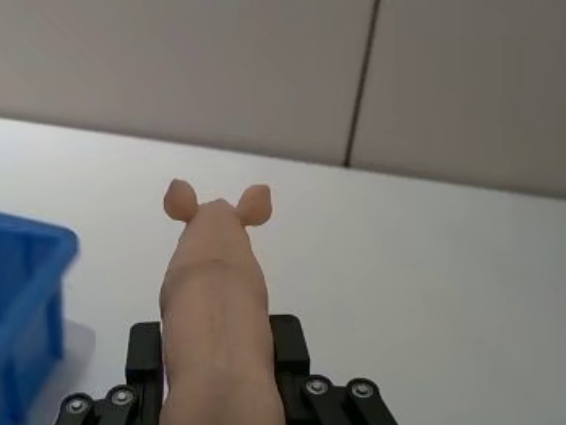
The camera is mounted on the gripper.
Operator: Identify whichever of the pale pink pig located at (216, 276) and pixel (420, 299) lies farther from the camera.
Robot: pixel (420, 299)
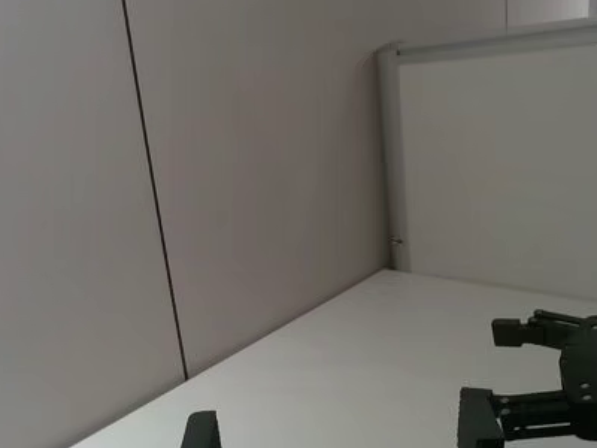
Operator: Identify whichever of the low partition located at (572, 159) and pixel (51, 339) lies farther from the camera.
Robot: low partition located at (572, 159)
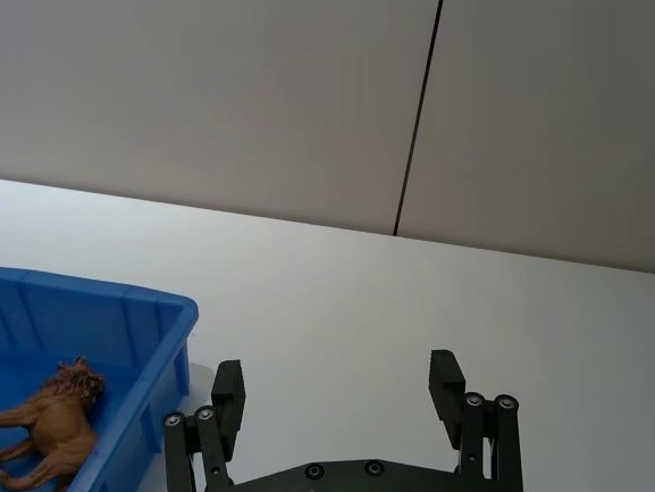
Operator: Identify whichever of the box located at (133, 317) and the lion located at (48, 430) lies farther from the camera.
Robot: box
